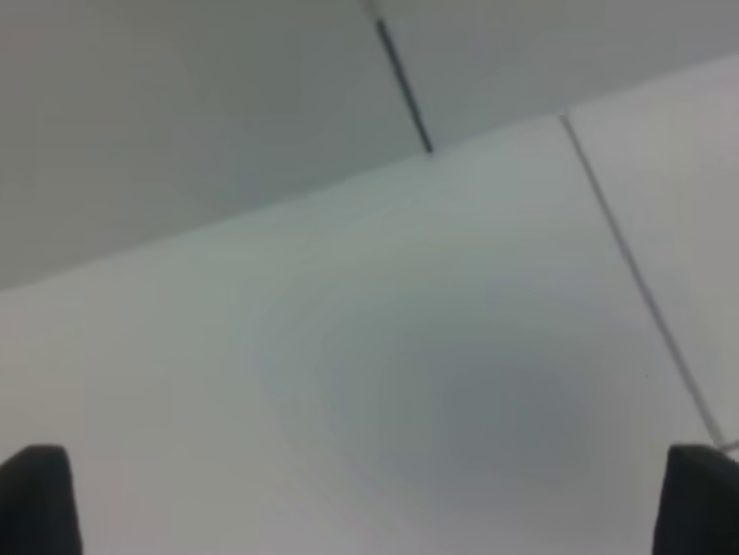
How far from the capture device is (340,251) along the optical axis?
1.837 ft

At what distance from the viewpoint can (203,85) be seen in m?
0.445

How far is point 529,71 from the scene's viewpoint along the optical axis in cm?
50.0

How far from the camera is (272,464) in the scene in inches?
20.80

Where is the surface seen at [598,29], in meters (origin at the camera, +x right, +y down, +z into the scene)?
(0.131, -0.142, 0.476)

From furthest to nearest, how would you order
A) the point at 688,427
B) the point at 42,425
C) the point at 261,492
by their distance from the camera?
the point at 42,425, the point at 261,492, the point at 688,427

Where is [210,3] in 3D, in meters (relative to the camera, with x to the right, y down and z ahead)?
(-0.075, -0.130, 0.387)

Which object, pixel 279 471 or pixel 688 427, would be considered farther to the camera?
pixel 279 471

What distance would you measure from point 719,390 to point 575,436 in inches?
3.29

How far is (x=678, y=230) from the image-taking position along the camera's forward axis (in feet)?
1.669

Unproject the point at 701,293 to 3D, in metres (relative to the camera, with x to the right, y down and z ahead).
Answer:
(0.195, 0.009, 0.495)

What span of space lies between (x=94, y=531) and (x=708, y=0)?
50.0cm

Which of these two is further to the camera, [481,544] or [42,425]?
[42,425]

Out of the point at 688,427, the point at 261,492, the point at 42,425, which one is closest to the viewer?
the point at 688,427

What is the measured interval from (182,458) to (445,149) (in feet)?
0.893

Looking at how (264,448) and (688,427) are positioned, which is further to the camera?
(264,448)

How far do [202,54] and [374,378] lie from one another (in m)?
0.226

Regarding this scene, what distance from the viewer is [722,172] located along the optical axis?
0.511 m

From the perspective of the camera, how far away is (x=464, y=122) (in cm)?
53.8

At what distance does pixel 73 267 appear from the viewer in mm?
611

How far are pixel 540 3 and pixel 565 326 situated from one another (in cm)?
19.0

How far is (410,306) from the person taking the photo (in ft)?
1.757

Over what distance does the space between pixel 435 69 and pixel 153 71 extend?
0.160 m
